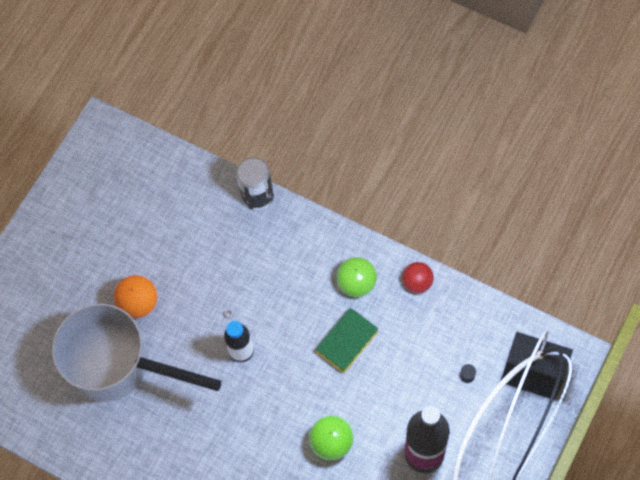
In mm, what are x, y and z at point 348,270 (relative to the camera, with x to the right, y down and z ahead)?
(55, 59, 2584)

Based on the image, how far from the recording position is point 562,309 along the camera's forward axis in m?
3.374

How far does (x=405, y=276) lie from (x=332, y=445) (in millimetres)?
367

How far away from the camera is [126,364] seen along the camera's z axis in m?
2.602

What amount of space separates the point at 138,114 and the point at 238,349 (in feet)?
4.191

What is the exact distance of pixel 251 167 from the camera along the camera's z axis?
8.581ft

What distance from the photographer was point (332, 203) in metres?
3.504

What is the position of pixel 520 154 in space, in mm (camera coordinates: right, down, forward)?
(530, -226, 3535)

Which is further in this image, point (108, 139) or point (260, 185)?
point (108, 139)

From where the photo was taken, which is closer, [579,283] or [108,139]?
[108,139]

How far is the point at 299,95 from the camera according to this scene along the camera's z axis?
142.66 inches

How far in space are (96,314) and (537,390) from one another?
33.81 inches

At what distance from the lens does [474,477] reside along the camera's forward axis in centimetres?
250.0

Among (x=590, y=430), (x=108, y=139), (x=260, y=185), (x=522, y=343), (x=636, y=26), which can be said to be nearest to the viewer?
(x=522, y=343)

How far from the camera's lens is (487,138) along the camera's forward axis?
355.5 cm

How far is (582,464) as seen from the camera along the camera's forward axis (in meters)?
3.230

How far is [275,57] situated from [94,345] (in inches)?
51.42

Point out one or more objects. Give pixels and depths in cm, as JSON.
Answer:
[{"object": "sponge", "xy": [347, 340], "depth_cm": 258.0}, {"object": "can", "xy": [255, 183], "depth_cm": 260.3}]
